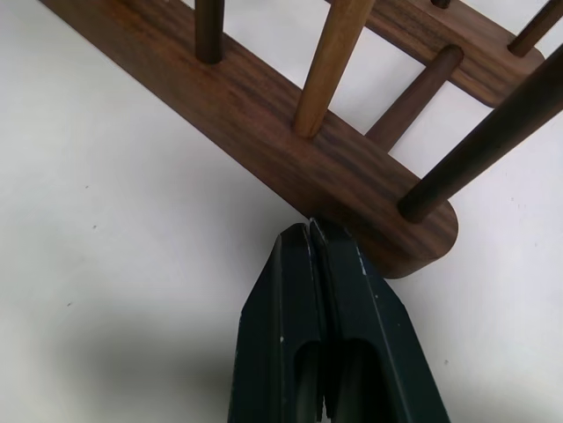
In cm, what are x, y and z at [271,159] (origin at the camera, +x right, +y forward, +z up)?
(-0.2, 10.4, 1.5)

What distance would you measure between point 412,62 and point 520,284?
0.11m

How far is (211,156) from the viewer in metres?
0.12

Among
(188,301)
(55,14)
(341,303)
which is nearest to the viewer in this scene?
(341,303)

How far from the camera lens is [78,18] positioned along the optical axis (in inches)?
4.89

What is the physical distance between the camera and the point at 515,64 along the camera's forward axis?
0.15m

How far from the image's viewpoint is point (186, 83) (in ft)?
0.35

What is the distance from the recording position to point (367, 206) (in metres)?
0.10

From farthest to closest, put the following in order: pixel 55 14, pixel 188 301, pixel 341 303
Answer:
pixel 55 14, pixel 188 301, pixel 341 303

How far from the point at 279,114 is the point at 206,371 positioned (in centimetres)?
7.4

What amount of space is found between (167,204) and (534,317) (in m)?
0.12

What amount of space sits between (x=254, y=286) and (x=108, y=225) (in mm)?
55

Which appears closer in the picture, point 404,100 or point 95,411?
point 95,411

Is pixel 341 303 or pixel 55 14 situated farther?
pixel 55 14

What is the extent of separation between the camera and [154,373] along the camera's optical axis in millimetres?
87

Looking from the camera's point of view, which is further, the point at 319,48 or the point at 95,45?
the point at 95,45

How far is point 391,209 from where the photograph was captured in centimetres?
9.6

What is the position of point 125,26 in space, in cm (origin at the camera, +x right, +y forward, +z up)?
(-4.9, 11.1, 5.9)

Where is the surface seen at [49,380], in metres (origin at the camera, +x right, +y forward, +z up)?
(-0.055, 0.083, -0.040)

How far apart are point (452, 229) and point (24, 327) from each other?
116mm

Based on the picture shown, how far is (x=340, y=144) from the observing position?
0.334 ft

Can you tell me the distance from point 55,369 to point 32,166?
0.06 metres

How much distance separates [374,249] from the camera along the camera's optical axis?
9.9 centimetres
